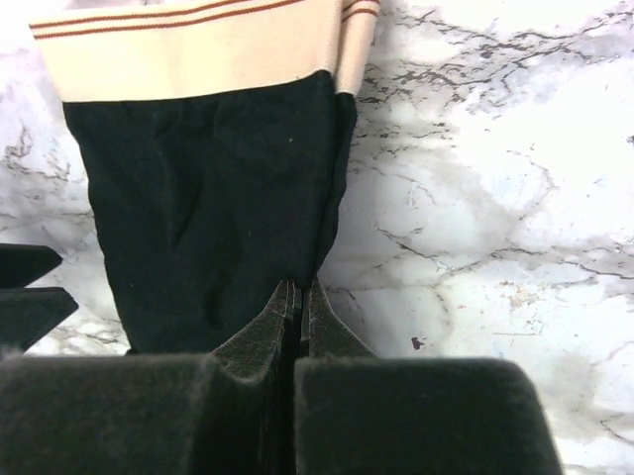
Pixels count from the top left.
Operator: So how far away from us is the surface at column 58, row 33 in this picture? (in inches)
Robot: Depth: 6.4 inches.
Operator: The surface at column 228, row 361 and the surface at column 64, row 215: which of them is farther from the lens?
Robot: The surface at column 64, row 215 is further.
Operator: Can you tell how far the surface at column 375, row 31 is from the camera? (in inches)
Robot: Estimated at 5.5 inches.
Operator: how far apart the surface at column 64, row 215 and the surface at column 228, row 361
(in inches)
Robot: I get 8.6 inches.
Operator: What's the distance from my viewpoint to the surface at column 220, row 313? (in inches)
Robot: I'd estimate 7.9 inches.
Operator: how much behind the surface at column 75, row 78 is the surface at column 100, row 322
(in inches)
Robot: Just about 4.0 inches.
